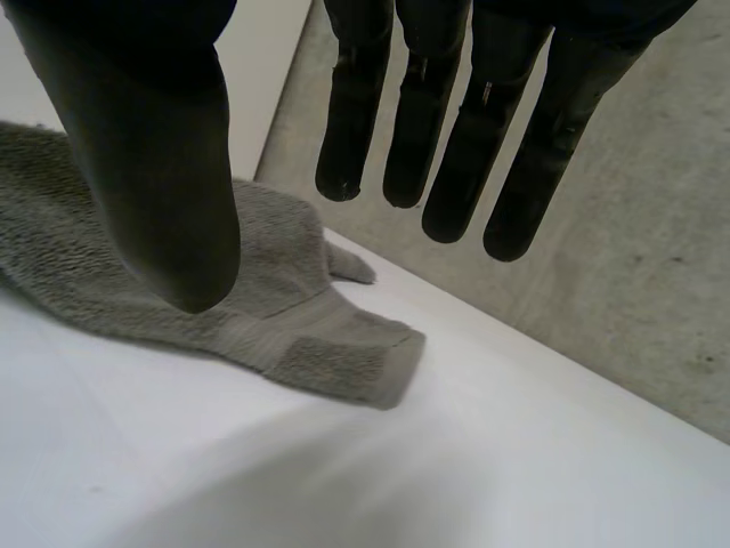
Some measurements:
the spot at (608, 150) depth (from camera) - 22 inches
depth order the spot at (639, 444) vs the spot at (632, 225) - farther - the spot at (632, 225)
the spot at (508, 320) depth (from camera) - 25 inches
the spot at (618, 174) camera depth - 22 inches
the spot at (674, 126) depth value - 21 inches
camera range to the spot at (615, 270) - 22 inches
